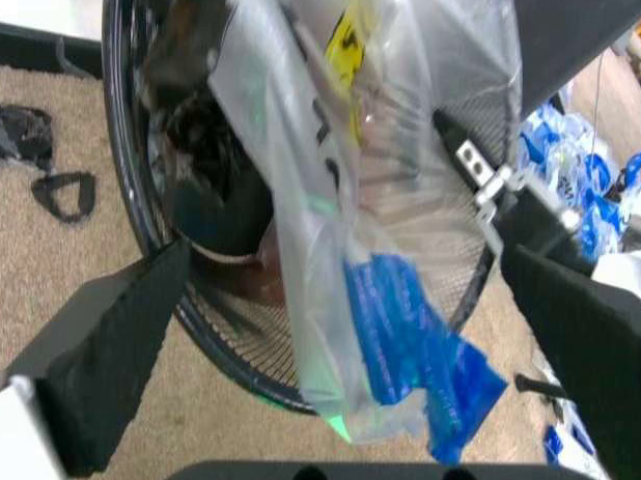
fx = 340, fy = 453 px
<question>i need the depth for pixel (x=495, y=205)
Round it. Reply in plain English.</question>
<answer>It's 21 cm away.</answer>
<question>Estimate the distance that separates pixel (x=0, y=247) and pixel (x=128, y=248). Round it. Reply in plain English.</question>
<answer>I get 13 cm.</answer>
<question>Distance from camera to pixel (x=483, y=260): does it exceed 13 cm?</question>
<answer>Yes.</answer>
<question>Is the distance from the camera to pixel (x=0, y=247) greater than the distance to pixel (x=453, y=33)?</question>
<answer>Yes.</answer>
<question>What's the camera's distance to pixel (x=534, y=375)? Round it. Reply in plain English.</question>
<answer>It's about 82 cm away.</answer>
